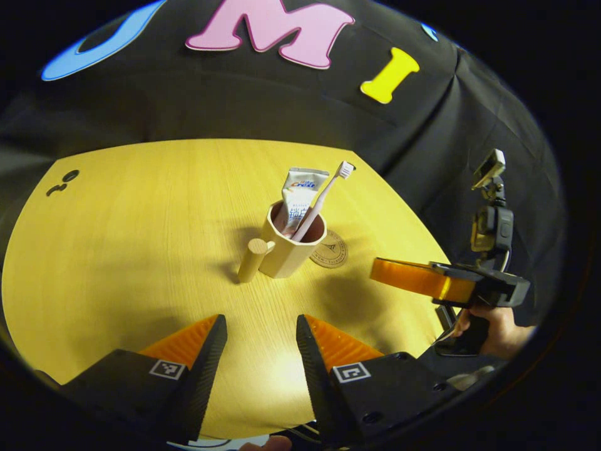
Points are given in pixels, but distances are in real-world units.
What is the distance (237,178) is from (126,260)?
1.008 feet

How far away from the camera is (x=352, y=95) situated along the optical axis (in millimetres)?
483

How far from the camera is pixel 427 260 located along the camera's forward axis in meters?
0.48

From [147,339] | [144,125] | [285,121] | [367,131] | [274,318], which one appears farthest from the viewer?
[367,131]

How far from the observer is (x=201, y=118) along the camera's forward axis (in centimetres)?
41.2

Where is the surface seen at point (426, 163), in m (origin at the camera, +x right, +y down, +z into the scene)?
(0.617, -0.328, 0.780)

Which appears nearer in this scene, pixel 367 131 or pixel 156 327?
pixel 156 327

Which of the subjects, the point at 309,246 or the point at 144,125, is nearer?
the point at 309,246

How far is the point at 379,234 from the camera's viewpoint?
472mm

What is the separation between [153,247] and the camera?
0.833ft

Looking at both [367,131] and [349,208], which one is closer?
[349,208]

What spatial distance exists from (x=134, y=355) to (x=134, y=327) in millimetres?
196

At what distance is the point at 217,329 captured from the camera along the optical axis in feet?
0.36

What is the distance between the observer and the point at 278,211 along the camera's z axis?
261 millimetres

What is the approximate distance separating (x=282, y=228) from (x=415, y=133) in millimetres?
861

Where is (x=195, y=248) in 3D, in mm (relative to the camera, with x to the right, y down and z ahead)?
(-165, 42, 285)

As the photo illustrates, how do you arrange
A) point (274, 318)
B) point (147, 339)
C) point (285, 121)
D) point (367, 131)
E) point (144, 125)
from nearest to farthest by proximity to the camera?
point (147, 339) → point (274, 318) → point (144, 125) → point (285, 121) → point (367, 131)

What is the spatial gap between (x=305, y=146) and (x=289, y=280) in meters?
0.55

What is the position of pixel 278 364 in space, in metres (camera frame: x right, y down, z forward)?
(-0.019, 0.214, 0.210)

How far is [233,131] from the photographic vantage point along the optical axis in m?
0.50

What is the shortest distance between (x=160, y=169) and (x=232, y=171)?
0.18 m

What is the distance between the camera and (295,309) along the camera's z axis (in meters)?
0.28

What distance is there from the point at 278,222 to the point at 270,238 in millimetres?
33
